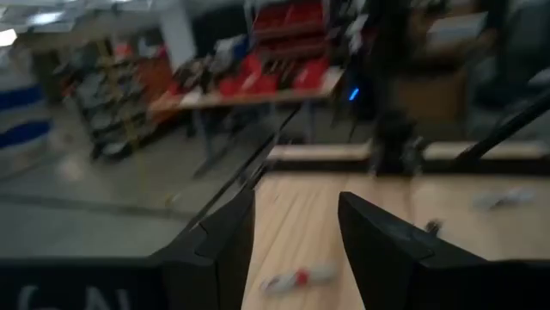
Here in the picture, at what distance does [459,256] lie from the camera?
61 mm

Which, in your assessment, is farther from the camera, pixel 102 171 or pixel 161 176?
pixel 102 171

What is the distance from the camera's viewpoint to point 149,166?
150.11 inches

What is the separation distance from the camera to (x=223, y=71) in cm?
309.4

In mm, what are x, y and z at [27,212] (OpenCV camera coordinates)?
(-2877, 624, 3172)

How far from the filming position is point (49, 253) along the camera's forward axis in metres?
2.377

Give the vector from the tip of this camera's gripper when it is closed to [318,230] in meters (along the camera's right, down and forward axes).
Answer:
(0.078, 0.133, 0.475)

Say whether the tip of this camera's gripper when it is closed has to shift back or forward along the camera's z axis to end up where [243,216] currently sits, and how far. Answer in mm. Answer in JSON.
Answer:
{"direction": "back", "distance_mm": 29}

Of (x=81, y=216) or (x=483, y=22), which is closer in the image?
(x=483, y=22)

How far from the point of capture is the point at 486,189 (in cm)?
61.1

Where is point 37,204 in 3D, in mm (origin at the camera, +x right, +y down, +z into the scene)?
(-2885, 559, 3317)

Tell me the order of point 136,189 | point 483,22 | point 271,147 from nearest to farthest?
point 483,22, point 136,189, point 271,147

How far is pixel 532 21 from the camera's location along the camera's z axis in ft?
7.720

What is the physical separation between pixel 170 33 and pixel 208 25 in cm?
67.8

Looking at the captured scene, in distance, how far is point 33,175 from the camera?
4.257 meters

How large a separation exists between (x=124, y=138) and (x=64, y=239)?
232.9 centimetres

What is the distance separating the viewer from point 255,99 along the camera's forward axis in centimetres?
251.6

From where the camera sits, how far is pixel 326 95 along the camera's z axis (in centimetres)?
230.2

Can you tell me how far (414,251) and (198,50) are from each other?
17.523 feet

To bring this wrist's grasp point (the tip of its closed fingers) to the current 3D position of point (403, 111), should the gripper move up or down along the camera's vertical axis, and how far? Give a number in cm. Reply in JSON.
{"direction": "up", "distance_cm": 13.1}

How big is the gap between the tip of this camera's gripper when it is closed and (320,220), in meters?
0.525

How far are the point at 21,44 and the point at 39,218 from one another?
9.920ft

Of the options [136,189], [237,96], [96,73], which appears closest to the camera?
[237,96]

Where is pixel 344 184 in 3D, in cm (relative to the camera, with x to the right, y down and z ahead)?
(17.7, 7.0, 73.2)

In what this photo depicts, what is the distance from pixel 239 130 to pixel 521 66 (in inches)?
135.90

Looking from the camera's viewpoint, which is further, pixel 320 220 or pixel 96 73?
pixel 96 73

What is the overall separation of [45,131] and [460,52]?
19.690 feet
